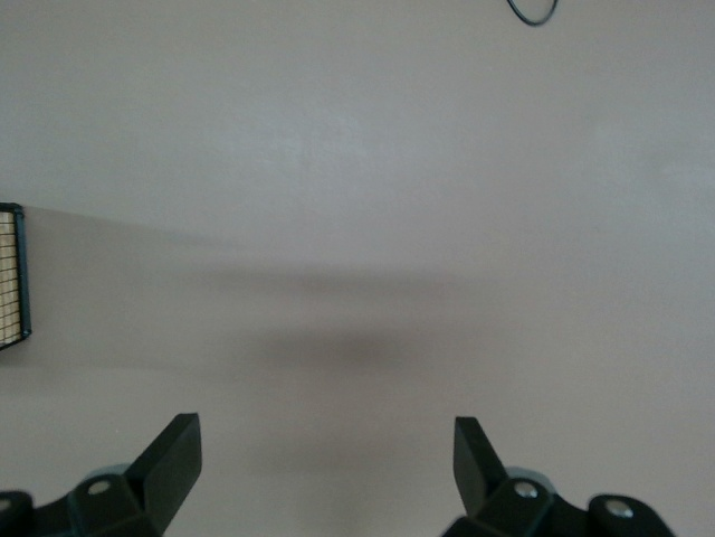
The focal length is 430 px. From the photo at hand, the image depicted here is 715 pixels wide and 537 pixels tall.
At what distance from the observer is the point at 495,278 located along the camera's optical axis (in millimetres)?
551

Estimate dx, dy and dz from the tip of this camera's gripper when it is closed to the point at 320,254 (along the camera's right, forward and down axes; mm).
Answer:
(-38, 364, -79)

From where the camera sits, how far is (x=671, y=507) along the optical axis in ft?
2.050

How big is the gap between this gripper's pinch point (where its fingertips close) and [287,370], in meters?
0.397

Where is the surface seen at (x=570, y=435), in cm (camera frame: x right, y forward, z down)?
(29.1, 59.4, 22.9)

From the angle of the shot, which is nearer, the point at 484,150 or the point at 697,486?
the point at 484,150

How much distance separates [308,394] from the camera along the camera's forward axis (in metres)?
0.553

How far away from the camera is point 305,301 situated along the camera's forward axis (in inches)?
21.06

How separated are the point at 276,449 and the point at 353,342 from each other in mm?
174

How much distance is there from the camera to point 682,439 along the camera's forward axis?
60.9 cm

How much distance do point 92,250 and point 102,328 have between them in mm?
95

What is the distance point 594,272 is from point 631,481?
0.315 metres

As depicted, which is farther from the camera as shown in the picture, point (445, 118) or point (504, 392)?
point (504, 392)

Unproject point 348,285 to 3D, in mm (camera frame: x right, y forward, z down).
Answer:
(-15, 536, 19)

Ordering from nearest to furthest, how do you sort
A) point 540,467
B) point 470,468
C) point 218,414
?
1. point 470,468
2. point 218,414
3. point 540,467

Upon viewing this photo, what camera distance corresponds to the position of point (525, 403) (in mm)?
581

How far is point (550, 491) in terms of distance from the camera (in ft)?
0.345

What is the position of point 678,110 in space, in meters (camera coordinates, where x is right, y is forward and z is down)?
(0.400, 0.537, -0.201)

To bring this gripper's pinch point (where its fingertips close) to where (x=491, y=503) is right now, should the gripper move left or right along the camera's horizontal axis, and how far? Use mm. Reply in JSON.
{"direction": "right", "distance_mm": 42}

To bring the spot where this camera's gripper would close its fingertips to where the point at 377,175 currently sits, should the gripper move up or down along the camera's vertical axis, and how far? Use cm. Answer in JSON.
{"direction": "up", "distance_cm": 17.4}

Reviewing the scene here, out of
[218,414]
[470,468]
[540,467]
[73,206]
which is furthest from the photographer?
[540,467]

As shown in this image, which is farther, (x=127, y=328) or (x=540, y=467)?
(x=540, y=467)

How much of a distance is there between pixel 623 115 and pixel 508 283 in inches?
9.89

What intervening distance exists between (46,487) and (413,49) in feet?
2.310

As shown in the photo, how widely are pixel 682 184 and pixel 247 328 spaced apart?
1.916 feet

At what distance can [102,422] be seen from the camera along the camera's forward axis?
537 millimetres

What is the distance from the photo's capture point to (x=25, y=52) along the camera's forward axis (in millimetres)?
469
